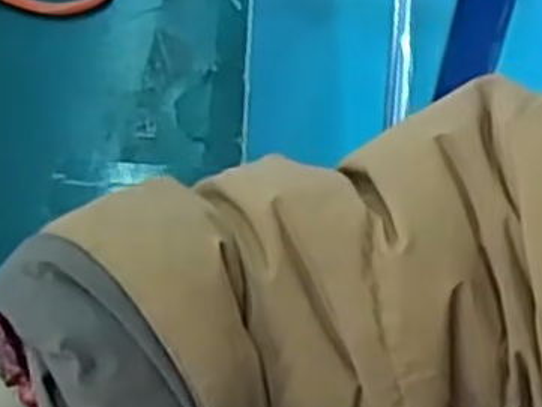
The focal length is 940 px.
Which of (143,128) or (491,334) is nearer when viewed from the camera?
(491,334)

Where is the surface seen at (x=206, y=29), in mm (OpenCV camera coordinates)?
(-39, -104, 569)

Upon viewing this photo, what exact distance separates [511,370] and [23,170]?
0.28 m

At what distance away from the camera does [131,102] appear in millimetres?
526

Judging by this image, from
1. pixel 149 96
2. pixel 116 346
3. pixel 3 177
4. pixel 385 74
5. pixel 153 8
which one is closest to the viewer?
pixel 116 346

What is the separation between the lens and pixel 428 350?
0.30 meters

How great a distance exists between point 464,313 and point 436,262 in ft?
0.07

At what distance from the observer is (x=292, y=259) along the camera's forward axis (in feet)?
0.99

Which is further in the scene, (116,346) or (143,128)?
(143,128)

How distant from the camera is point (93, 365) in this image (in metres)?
0.26

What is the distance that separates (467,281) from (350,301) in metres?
0.04

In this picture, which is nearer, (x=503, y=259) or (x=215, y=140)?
(x=503, y=259)

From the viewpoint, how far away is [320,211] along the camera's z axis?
12.07 inches

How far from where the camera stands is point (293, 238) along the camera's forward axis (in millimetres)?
306

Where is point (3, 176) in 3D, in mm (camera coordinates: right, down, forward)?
(-139, -14, 482)

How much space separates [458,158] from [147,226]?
10.7 centimetres

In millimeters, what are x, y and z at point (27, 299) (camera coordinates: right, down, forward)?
(-71, 28, 269)

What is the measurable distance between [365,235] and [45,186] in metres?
0.23

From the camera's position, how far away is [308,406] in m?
0.30

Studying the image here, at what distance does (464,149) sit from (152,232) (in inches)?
4.31

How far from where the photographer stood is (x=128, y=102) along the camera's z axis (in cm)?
52.6

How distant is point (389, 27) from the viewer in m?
1.92

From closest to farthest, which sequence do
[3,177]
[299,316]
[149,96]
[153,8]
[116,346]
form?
[116,346] → [299,316] → [3,177] → [149,96] → [153,8]
